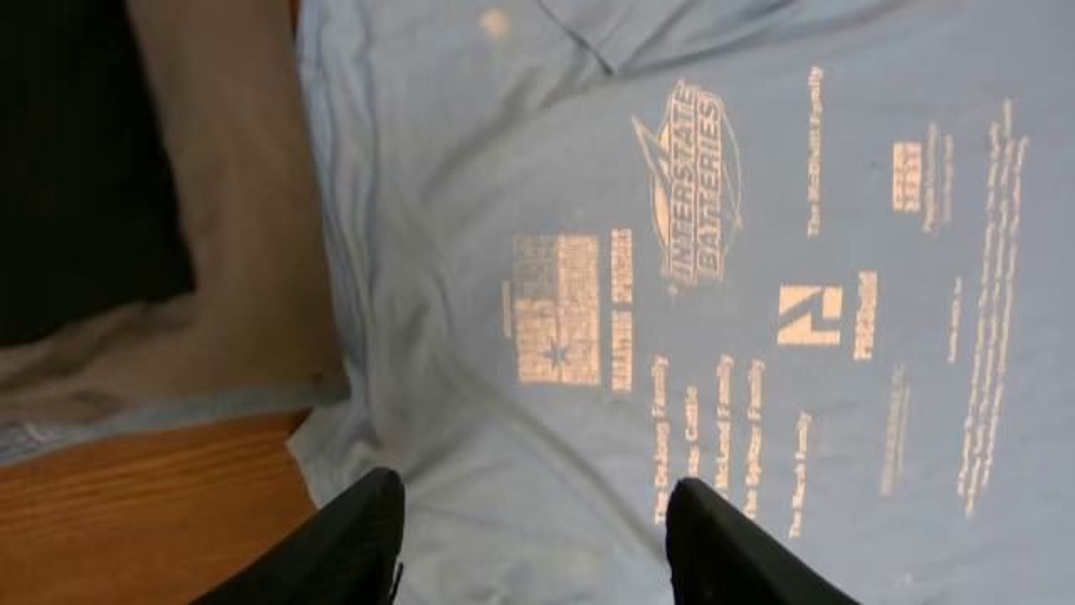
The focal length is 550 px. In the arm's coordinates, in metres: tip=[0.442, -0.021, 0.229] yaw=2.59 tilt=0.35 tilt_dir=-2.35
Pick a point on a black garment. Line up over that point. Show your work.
Black garment: pixel (91, 242)
Where the gripper would land: (506, 313)
Offset right in the image ≈ -0.165 m
Offset up in the image ≈ 0.042 m
Image right, in the arm's axes = (cos(yaw), sin(yaw)) = (cos(2.59), sin(2.59)) = (-0.852, 0.524)
Image up, in the arm's axes = (-sin(yaw), cos(yaw)) = (-0.524, -0.852)
Move = offset right × image right + offset up × image up = -0.165 × (-0.852, 0.524) + 0.042 × (-0.524, -0.852) = (0.119, -0.122) m
New position = tip + move = (0.442, -0.021) + (0.119, -0.122) = (0.561, -0.143) m
Distance to move = √(0.119² + (-0.122)²) = 0.170 m
Lined up before moving (within 0.02 m)? 0.170 ≥ 0.02, so no
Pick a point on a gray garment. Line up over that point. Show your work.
Gray garment: pixel (699, 212)
Where the gripper would land: (506, 313)
Offset right in the image ≈ 0.116 m
Offset up in the image ≈ 0.061 m
Image right, in the arm's axes = (cos(yaw), sin(yaw)) = (cos(2.59), sin(2.59)) = (-0.852, 0.524)
Image up, in the arm's axes = (-sin(yaw), cos(yaw)) = (-0.524, -0.852)
Move = offset right × image right + offset up × image up = 0.116 × (-0.852, 0.524) + 0.061 × (-0.524, -0.852) = (-0.131, 0.009) m
New position = tip + move = (0.442, -0.021) + (-0.131, 0.009) = (0.311, -0.012) m
Distance to move = √((-0.131)² + 0.009²) = 0.131 m
Lined up before moving (within 0.02 m)? 0.131 ≥ 0.02, so no
